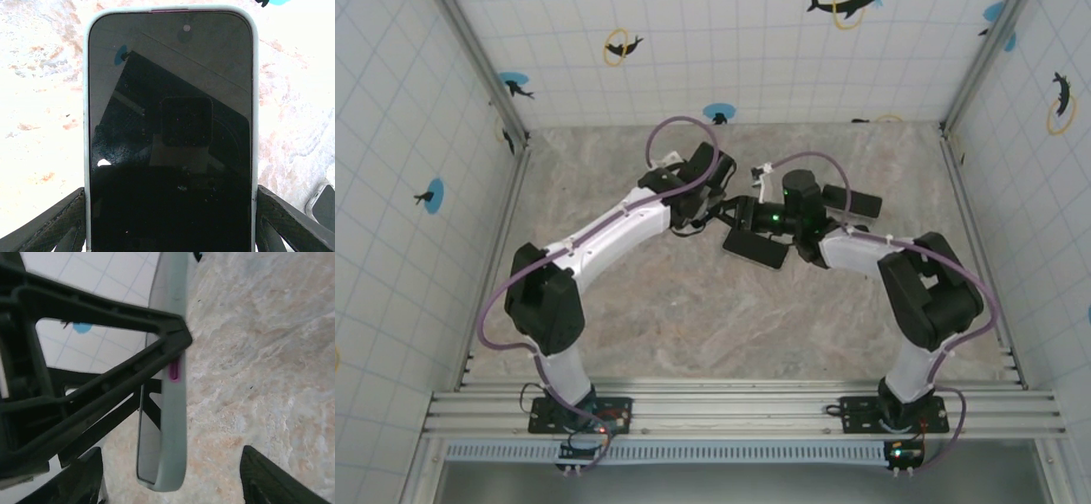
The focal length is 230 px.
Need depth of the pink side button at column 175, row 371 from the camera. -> 11.0 centimetres
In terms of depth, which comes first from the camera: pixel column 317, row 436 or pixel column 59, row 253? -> Pixel column 317, row 436
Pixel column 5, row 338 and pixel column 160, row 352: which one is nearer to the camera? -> Pixel column 5, row 338
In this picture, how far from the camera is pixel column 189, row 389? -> 40.8 centimetres
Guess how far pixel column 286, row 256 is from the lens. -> 33.7 centimetres
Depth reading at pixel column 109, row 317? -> 9.0 centimetres
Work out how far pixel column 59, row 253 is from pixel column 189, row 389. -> 46.4 centimetres
